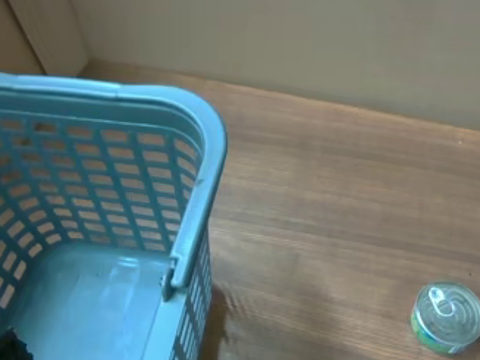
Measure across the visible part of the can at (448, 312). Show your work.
Real size ~ 7.8 cm
Endpoints: (448, 282), (448, 353)
Size in the image = 353 - 282 = 71 px
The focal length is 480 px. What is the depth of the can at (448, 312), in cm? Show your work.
Distance from the camera = focal length * real size / size in the image = 480 * 7.8 / 71 = 52.7 cm
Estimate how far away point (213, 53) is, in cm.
79.6
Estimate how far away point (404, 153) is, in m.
0.713
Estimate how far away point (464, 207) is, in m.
0.651
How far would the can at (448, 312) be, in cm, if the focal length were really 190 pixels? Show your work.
Distance from the camera = focal length * real size / size in the image = 190 * 7.8 / 71 = 20.9 cm
